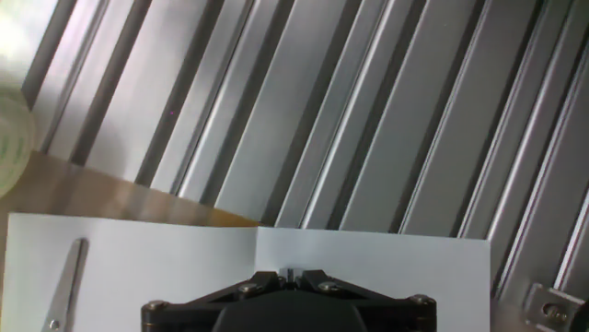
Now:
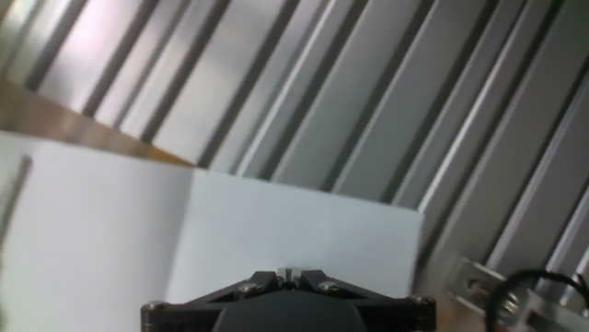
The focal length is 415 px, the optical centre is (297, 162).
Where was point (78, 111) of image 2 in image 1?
[132, 180]
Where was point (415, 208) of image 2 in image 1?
[484, 238]
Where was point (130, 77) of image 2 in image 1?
[182, 138]
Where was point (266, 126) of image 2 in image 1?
[327, 174]
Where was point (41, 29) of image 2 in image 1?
[82, 93]
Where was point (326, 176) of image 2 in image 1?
[392, 218]
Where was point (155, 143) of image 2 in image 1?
[216, 205]
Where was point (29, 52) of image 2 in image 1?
[73, 121]
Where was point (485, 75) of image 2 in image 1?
[538, 97]
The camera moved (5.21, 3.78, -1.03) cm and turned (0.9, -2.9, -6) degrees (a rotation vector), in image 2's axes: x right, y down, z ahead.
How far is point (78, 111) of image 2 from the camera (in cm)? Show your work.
Match in image 1: (132, 180)
Lens distortion: small
Without the rotation = (132, 180) rotated by (-0.9, 2.9, 6) degrees = (154, 170)
Parallax in x = 154 − 78 = 76 px
Pixels from centre = 154 − 297 = -143 px
Depth = (focal length × move right − pixels from centre × move ahead) ÷ parallax = (415 × 5.21 − (-143) × (-1.03)) ÷ 76 = (2162.15 − 147.29) ÷ 76 = 2014.86 ÷ 76 = 26.5 cm
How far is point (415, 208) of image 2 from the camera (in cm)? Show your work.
Match in image 1: (484, 238)
Lens distortion: small
Without the rotation = (484, 238) rotated by (-0.9, 2.9, 6) degrees = (501, 267)
Parallax in x = 501 − 415 = 86 px
Pixels from centre = 501 − 297 = 204 px
Depth = (focal length × move right − pixels from centre × move ahead) ÷ parallax = (415 × 5.21 − 204 × (-1.03)) ÷ 86 = (2162.15 − (-210.12)) ÷ 86 = 2372.27 ÷ 86 = 27.6 cm
